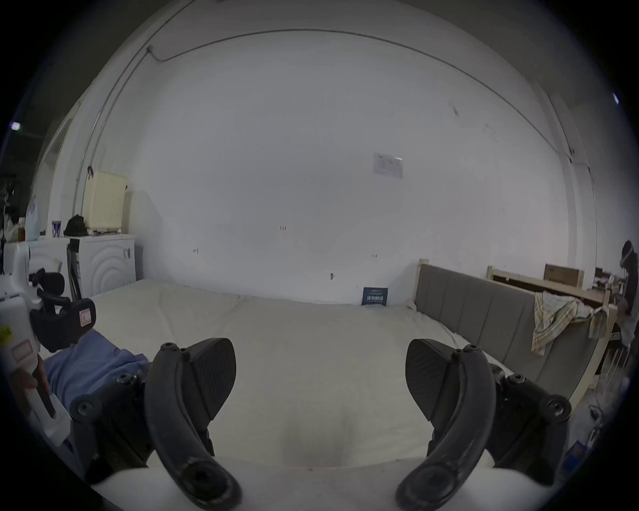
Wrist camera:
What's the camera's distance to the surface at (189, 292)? approximately 99.4 cm
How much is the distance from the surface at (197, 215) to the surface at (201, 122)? approximately 79.7 cm
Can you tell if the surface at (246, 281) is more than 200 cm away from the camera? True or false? false
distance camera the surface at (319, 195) approximately 117.7 cm
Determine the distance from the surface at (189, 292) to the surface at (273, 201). approximately 80.1 cm
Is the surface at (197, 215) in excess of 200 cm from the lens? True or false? false
